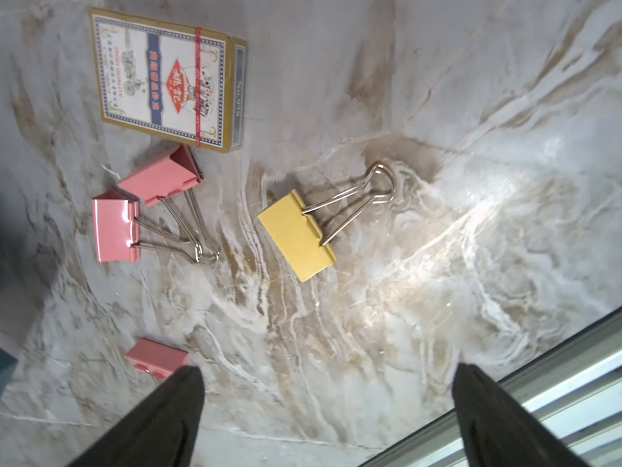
Prompt: Tell me how far into the scene the pale yellow binder clip at pixel x=288, y=222 sits, measured from the camera. Give it in cm.
Response: 18.0

Prompt: I'd like the real length of the printed card box at pixel x=170, y=70, please. Give it in cm.
Response: 8.9

Prompt: Which is nearest the camera out of the pink binder clip at pixel x=156, y=359 and the printed card box at pixel x=170, y=70?
Response: printed card box

